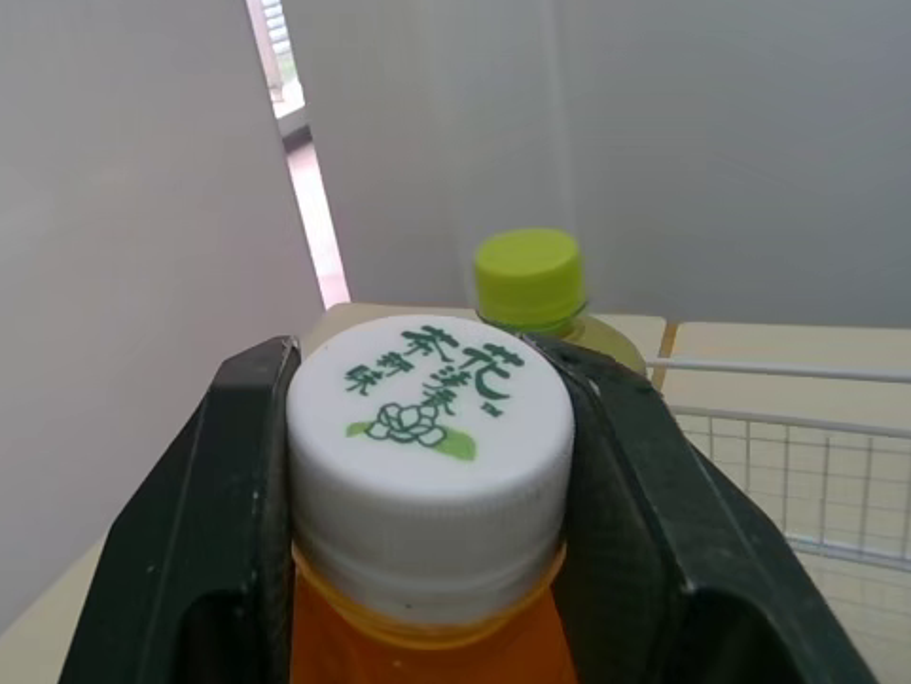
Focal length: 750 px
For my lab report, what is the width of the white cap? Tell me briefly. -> That'd be about 1.1in.
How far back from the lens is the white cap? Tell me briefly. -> 3.0in, roughly.
